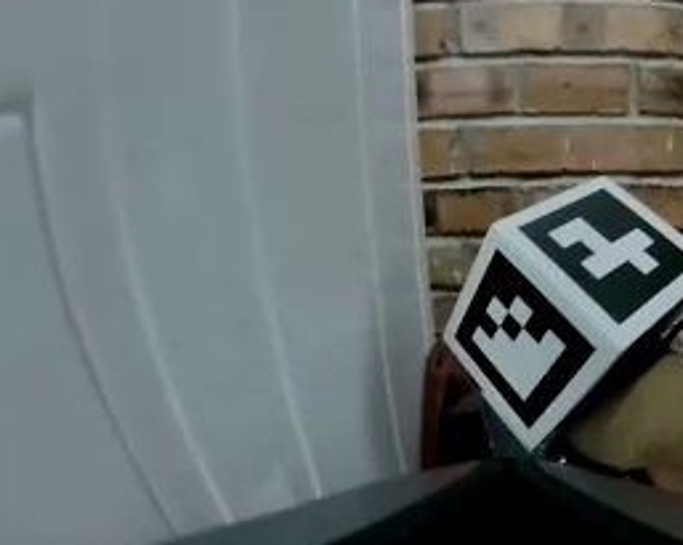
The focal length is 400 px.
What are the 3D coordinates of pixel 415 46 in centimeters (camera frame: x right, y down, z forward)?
(6.1, -22.7, 37.0)

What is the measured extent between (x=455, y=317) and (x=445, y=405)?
114mm

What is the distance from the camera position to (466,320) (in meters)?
0.157

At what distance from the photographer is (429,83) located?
37.7 centimetres

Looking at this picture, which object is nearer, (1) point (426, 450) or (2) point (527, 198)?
(1) point (426, 450)

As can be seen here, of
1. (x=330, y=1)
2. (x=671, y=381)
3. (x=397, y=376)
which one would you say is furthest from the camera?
(x=397, y=376)

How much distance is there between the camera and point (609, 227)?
123mm

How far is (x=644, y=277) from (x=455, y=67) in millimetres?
328

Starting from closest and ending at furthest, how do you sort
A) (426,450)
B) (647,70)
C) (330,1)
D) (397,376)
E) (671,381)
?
(671,381)
(330,1)
(397,376)
(426,450)
(647,70)

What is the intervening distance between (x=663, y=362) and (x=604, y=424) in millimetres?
32

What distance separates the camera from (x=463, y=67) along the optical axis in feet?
1.176

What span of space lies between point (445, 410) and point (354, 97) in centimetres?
19.3

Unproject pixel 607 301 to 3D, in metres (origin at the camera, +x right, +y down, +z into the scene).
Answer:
(0.080, 0.010, 0.105)

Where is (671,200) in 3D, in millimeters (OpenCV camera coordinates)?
(323, -75, 306)

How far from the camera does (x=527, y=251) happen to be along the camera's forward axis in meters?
0.123

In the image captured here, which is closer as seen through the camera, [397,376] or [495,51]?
[397,376]

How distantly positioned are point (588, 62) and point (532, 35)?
6.2 centimetres

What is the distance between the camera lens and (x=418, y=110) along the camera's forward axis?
390 mm

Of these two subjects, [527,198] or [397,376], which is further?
[527,198]

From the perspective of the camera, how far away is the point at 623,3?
0.274m

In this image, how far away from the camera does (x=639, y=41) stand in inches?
10.93

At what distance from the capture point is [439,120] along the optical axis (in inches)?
15.15

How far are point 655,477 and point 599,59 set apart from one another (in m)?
0.372
